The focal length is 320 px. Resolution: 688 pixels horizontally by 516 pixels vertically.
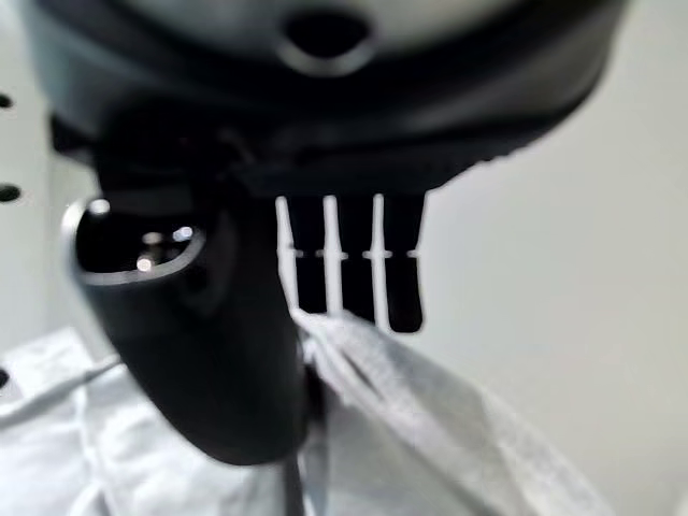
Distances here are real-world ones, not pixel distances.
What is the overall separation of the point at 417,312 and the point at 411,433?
0.043 m

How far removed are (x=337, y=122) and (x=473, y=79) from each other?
21 millimetres

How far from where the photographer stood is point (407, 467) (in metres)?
0.102

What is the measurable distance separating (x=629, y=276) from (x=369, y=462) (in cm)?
47.7

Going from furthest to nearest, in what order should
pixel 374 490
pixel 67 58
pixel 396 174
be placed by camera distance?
1. pixel 374 490
2. pixel 396 174
3. pixel 67 58

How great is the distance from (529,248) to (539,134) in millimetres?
464

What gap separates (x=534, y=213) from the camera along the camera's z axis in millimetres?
465

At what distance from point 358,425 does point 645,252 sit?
1.611 ft

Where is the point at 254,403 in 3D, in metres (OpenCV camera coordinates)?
(-0.021, 0.032, 0.076)

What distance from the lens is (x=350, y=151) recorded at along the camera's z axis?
5.5 cm

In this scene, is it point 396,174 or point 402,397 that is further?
point 402,397

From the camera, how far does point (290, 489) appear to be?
0.415 feet

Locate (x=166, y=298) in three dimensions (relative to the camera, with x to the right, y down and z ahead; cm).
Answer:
(-2.9, 0.5, 5.4)

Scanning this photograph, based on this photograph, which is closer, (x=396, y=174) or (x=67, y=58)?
(x=67, y=58)

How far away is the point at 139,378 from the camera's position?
2.51 inches

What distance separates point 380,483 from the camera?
101 millimetres

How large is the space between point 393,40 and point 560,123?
1.53 inches

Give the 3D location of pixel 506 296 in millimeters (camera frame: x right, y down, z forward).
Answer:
(239, 40, 474)

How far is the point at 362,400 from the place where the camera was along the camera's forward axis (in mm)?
103

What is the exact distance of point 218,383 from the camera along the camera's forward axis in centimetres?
6.8

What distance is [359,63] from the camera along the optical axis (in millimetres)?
45

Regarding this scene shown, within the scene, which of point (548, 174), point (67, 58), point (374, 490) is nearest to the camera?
point (67, 58)

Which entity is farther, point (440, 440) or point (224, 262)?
point (440, 440)
